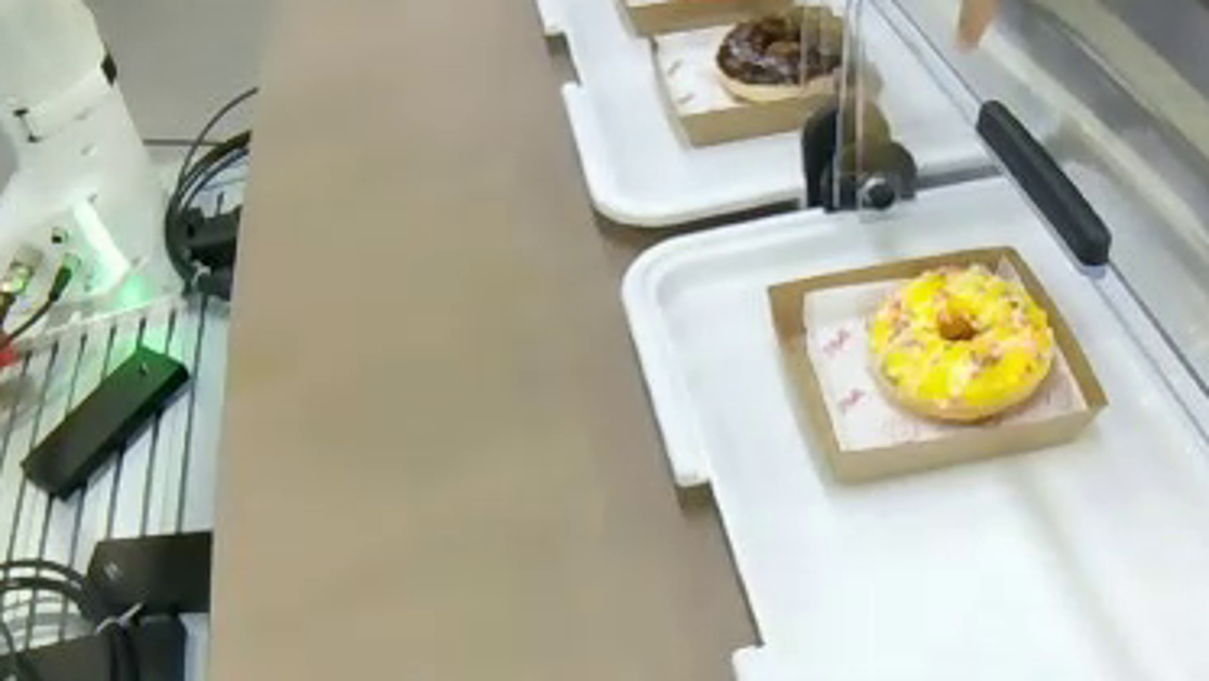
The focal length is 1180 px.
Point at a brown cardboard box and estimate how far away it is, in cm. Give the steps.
Position in the image: (983, 439)
Edges: (793, 388), (1073, 334)
Size in pixels = √((1073 − 793)² + (388 − 334)²) = 285 px
True size ≈ 14.7 cm
Depth = focal length × true size ÷ size in pixels = 1180 × 14.7 ÷ 285 = 60.9 cm
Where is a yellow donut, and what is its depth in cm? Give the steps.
Position in the image: (961, 342)
Edges: (870, 343), (1051, 343)
Size in pixels = 1051 − 870 = 181 px
True size ≈ 9.2 cm
Depth = focal length × true size ÷ size in pixels = 1180 × 9.2 ÷ 181 = 60.0 cm
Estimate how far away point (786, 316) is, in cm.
62.2
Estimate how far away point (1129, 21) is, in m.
2.683
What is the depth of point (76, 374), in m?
0.898
